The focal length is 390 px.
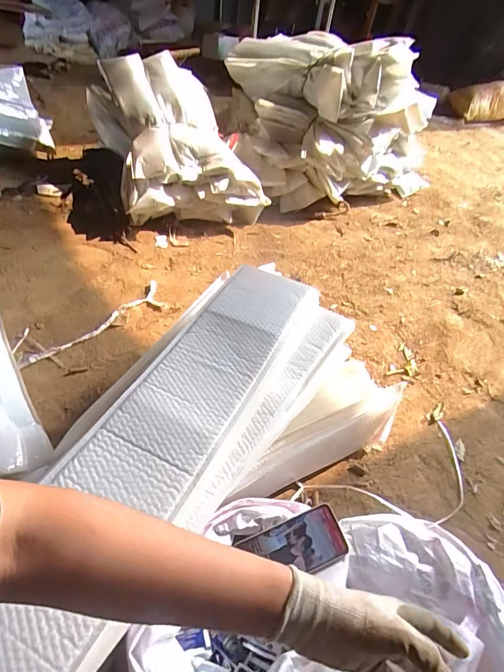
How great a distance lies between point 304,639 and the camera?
312mm

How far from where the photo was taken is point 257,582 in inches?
12.25

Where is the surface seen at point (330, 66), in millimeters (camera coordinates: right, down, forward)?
(256, -882, 1265)

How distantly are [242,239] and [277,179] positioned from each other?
0.295 metres

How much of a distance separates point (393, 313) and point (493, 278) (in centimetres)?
44.6

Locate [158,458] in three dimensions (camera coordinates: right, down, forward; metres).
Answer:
(-0.129, 0.170, 0.536)

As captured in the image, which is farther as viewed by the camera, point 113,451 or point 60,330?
point 60,330

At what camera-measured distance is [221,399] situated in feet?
1.993

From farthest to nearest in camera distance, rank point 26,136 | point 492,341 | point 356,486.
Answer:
point 26,136, point 492,341, point 356,486

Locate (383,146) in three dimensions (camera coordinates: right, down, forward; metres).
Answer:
(0.507, -0.730, 1.495)

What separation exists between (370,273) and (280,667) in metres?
1.132

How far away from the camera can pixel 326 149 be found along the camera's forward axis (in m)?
1.442

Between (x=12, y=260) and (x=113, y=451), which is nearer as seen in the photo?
(x=113, y=451)

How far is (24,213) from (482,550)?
66.03 inches

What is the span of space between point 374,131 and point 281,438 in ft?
4.017

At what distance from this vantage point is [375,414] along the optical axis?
74.6 cm

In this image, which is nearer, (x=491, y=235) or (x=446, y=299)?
(x=446, y=299)

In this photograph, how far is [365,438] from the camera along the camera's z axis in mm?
826

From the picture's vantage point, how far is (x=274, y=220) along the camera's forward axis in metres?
1.523

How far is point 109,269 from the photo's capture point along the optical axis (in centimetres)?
125.4

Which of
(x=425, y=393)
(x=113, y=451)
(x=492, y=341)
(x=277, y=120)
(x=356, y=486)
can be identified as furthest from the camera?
(x=277, y=120)

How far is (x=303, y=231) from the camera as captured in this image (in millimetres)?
1493

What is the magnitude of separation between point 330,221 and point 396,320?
575mm
